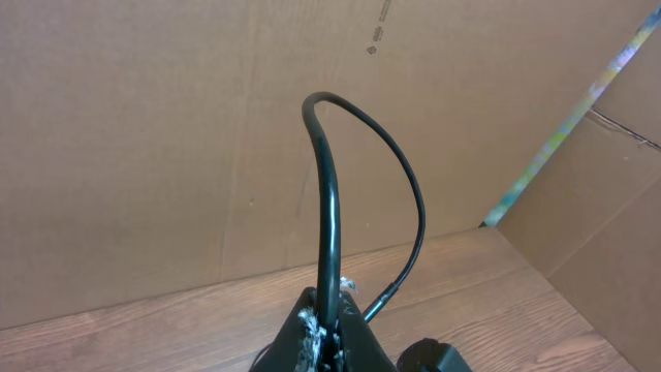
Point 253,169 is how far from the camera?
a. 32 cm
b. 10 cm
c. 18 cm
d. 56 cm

d. 56 cm

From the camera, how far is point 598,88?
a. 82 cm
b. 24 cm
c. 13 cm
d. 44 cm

a. 82 cm

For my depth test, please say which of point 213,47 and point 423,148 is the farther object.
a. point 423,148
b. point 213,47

a. point 423,148

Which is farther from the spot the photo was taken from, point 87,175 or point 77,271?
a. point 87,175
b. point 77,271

b. point 77,271

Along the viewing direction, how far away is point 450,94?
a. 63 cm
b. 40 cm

a. 63 cm

